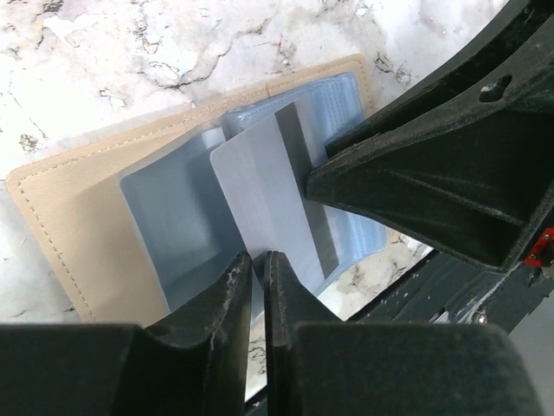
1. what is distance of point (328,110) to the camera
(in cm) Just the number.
16.9
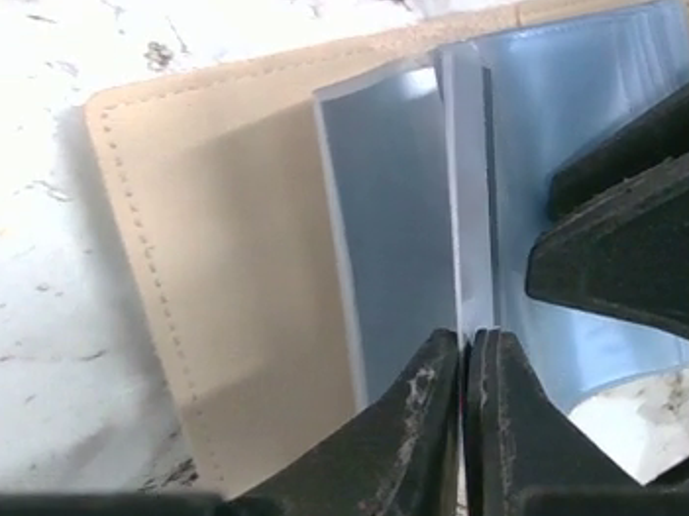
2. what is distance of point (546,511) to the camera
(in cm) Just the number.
3.3
